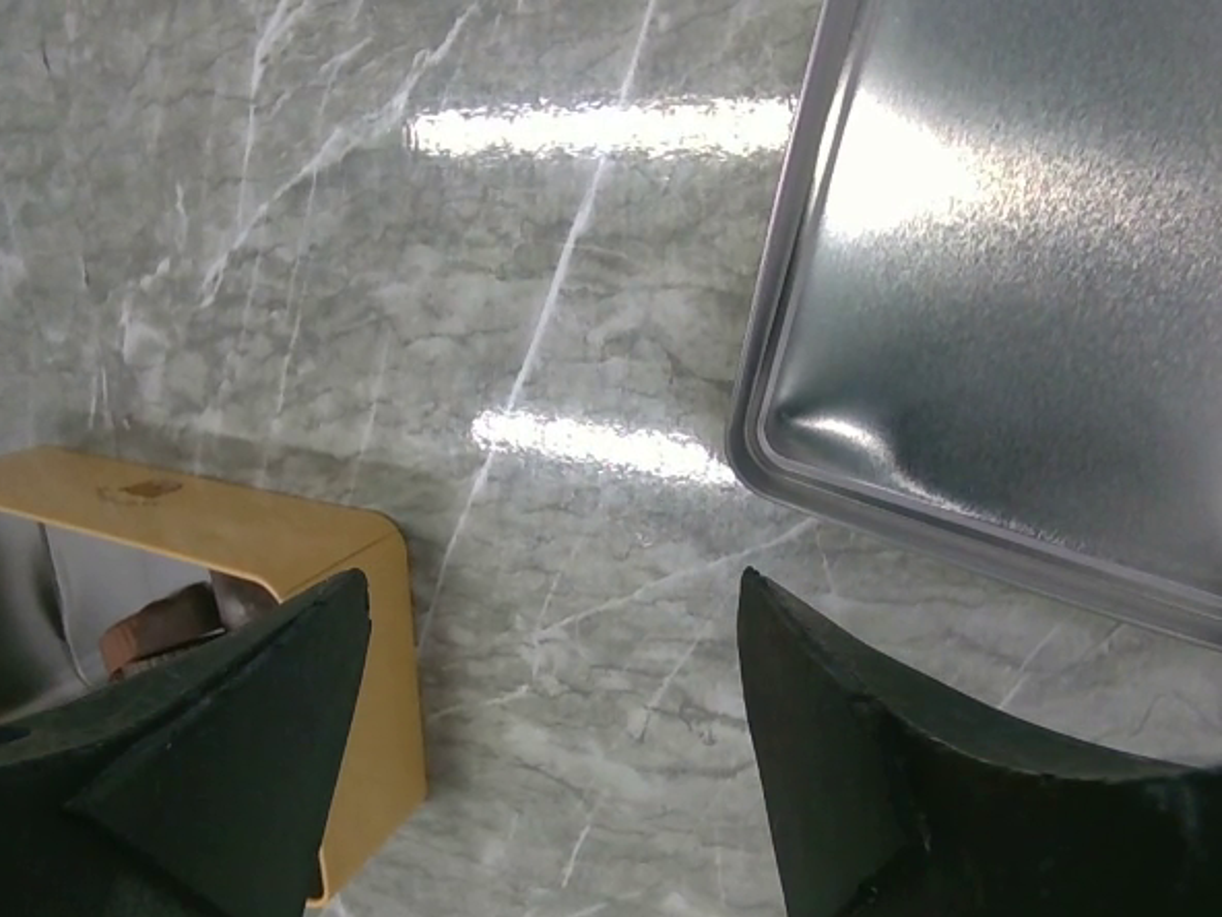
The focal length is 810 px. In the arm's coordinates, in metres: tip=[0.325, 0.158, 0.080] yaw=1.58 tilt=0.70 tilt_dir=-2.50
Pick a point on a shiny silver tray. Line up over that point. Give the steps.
Shiny silver tray: at (981, 381)
Going straight down, the gripper lands at: (679, 487)
Offset right in the picture: about 0.065 m
Offset up in the picture: about 0.033 m
Picture right, in the arm's axes = (cos(yaw), sin(yaw)) = (cos(1.58), sin(1.58)) = (-0.009, 1.000)
Picture up, in the arm's axes = (-sin(yaw), cos(yaw)) = (-1.000, -0.009)
Move = offset right * picture right + offset up * picture up = 0.065 * (-0.009, 1.000) + 0.033 * (-1.000, -0.009) = (-0.034, 0.065) m
New position = tip + move = (0.325, 0.158) + (-0.034, 0.065) = (0.291, 0.223) m
Distance to move = sqrt((-0.034)^2 + 0.065^2) = 0.073 m
Lined up to begin with (within 0.02 m)? 0.073 >= 0.02, so no
